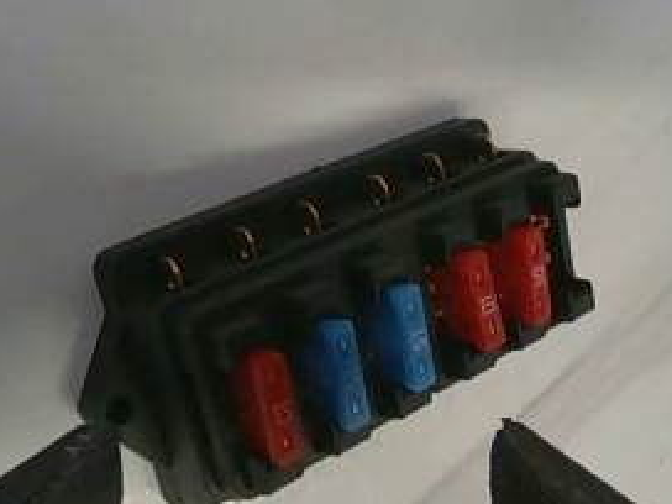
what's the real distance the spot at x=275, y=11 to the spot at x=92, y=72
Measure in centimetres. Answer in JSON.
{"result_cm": 4.0}
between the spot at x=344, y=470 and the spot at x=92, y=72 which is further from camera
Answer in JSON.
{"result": "spot at x=344, y=470"}
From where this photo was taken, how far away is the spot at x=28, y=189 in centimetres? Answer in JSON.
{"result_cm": 16.2}
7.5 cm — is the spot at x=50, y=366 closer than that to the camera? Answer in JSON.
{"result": false}
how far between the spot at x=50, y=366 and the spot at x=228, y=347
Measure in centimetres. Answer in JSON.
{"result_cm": 3.7}
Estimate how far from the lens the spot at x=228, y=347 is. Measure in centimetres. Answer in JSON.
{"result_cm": 15.2}
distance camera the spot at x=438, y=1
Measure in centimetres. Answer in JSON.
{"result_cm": 21.5}
